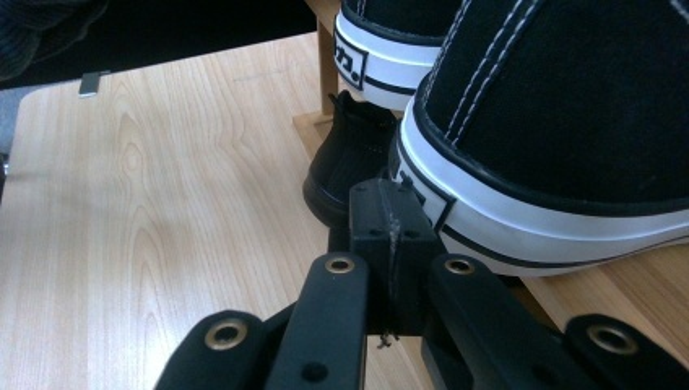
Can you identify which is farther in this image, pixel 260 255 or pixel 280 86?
pixel 280 86

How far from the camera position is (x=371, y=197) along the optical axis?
11.2 centimetres

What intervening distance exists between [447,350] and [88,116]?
1.660 feet

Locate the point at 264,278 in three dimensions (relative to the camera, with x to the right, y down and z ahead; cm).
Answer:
(-7.0, 7.4, 30.8)

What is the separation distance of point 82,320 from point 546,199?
0.340 meters

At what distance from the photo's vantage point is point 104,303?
292 mm

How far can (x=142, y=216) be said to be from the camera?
0.344m

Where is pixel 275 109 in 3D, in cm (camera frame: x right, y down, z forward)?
(-8.6, -10.7, 44.5)

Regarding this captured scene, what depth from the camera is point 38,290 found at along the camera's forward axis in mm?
297

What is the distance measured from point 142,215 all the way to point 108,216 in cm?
3.2

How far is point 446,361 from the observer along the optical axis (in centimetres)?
7.3

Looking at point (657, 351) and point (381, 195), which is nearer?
point (657, 351)

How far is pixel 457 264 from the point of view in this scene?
3.01 inches

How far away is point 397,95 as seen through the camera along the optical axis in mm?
151

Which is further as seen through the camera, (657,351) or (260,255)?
(260,255)

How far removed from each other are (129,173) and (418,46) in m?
0.354

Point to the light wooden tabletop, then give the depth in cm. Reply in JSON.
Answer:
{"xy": [161, 202], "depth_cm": 35.5}

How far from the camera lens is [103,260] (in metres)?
0.315
